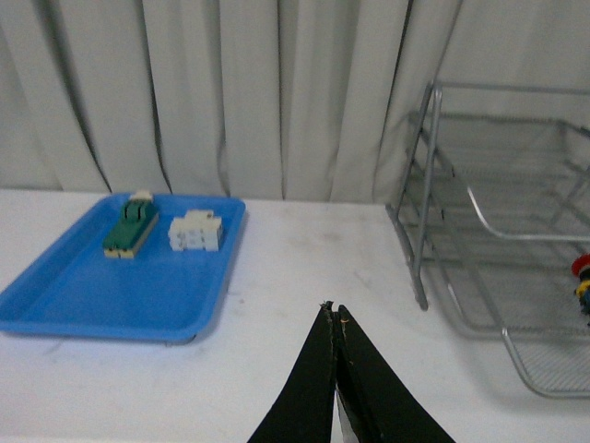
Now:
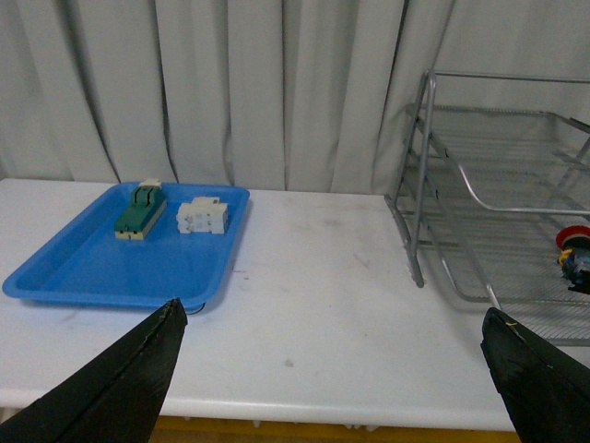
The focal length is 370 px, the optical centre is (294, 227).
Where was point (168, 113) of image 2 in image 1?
[158, 122]
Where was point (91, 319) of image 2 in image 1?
[77, 351]
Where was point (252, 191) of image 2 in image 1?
[248, 202]
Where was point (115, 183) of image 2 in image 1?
[106, 193]
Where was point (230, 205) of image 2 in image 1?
[225, 218]
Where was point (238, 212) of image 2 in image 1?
[233, 227]
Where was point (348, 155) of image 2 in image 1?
[348, 164]
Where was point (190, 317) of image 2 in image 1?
[182, 348]
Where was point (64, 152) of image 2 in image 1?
[51, 162]
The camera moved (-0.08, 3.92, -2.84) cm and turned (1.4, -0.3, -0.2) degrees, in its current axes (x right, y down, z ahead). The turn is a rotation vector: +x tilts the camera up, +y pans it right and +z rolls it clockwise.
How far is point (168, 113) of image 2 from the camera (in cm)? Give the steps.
In image 1: (158, 122)
Lens distortion: small
Without the rotation = (158, 122) rotated by (-1.4, 0.3, 0.2) degrees = (161, 131)
Shift in y = 131 − 113 = 18 px
Pixels from centre = 131 − 227 = -96 px
Depth = (focal length × move down − pixels from centre × move ahead) / shift = (370 × 3.92 − (-96) × (-2.84)) / 18 = (1450.4 − 272.64) / 18 = 1177.76 / 18 = 65.4 cm
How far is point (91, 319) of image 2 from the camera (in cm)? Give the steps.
In image 1: (77, 351)
Lens distortion: small
Without the rotation = (77, 351) rotated by (-1.4, 0.3, 0.2) degrees = (77, 360)
Shift in y = 360 − 319 = 41 px
Pixels from centre = 360 − 227 = 133 px
Depth = (focal length × move down − pixels from centre × move ahead) / shift = (370 × 3.92 − 133 × (-2.84)) / 41 = (1450.4 − (-377.72)) / 41 = 1828.12 / 41 = 44.6 cm
